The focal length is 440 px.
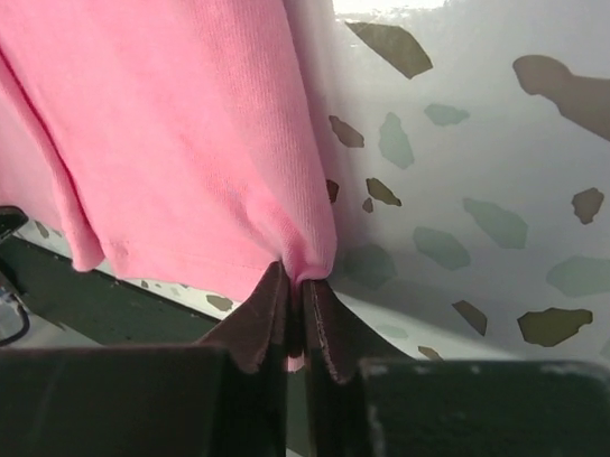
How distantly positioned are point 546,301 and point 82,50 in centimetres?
14.4

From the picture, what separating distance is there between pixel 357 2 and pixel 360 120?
25 millimetres

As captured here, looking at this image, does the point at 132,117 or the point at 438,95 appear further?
the point at 132,117

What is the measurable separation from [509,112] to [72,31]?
0.12 meters

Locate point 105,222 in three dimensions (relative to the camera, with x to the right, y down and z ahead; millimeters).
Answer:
(-85, -3, 187)

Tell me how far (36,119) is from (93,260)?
0.234 feet

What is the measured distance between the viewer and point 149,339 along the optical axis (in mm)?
294

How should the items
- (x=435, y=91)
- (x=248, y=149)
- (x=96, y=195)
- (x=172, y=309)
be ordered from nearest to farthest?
1. (x=435, y=91)
2. (x=248, y=149)
3. (x=96, y=195)
4. (x=172, y=309)

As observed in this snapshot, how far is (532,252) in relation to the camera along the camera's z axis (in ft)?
0.33

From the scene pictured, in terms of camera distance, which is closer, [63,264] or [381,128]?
[381,128]

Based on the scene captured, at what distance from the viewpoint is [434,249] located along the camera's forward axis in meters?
0.11

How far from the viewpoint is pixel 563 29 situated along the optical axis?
6.8 cm

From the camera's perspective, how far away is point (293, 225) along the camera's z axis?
0.394ft

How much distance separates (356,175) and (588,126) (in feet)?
0.17

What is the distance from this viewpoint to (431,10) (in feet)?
0.25

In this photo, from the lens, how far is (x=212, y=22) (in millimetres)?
91

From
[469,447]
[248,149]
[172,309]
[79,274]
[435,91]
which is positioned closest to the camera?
[469,447]

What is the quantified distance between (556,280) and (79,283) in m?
0.29

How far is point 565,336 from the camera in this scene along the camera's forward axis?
11.0 cm

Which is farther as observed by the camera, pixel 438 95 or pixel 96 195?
pixel 96 195

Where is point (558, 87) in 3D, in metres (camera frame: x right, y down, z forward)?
(0.043, -0.024, 0.074)

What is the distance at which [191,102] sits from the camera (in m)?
0.12

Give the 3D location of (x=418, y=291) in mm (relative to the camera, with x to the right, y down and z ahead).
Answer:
(33, 18, 128)
